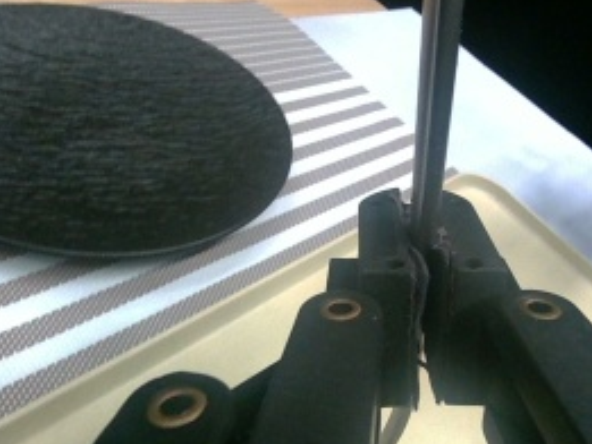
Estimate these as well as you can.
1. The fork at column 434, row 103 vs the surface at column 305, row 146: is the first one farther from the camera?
No.
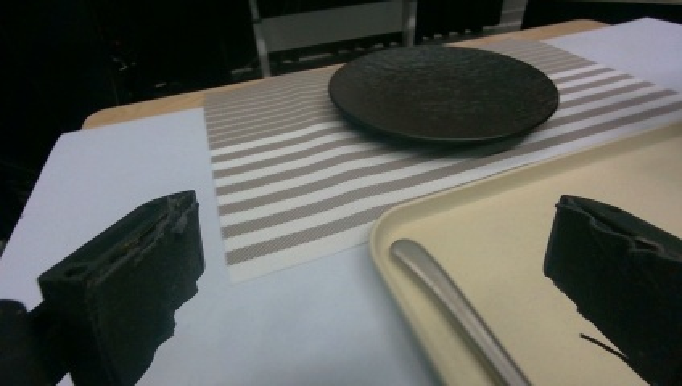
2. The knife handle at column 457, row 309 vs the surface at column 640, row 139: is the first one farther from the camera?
No.
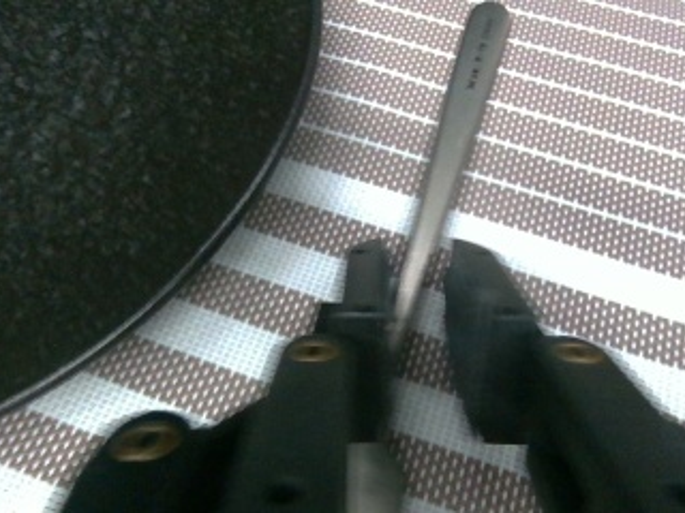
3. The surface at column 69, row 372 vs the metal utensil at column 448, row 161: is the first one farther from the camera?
No.
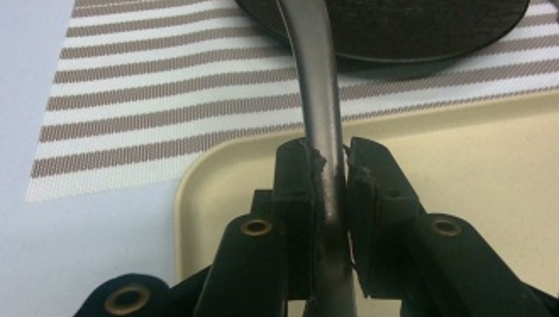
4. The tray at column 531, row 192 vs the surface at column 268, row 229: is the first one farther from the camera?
Yes.
